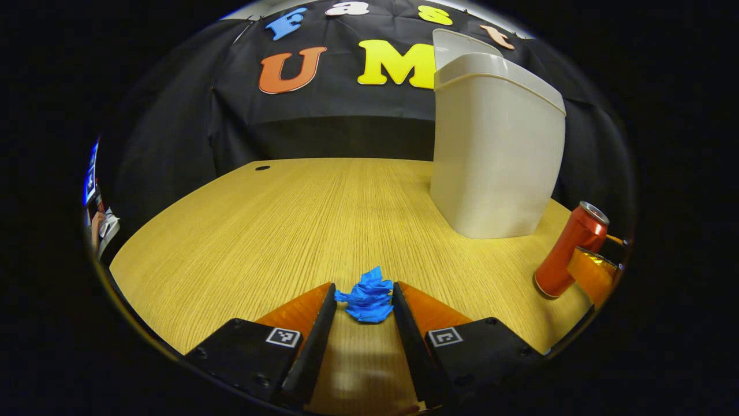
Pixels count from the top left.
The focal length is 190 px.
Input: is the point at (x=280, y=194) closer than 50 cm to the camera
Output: Yes
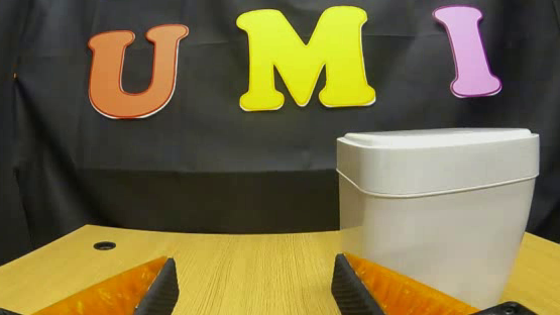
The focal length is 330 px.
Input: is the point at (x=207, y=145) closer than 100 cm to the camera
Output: Yes
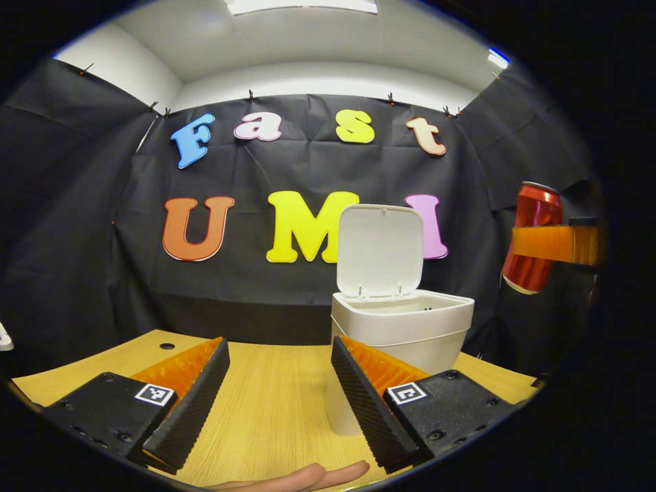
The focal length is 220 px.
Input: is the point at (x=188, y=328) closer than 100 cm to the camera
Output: Yes
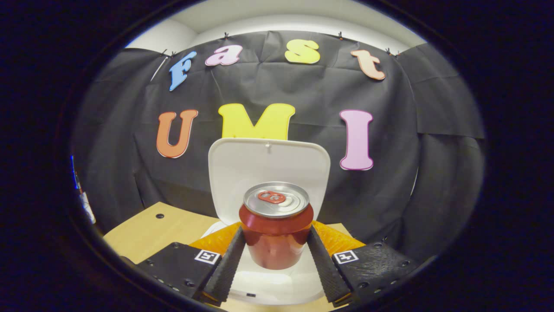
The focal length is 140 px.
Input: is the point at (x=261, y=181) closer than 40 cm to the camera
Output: Yes
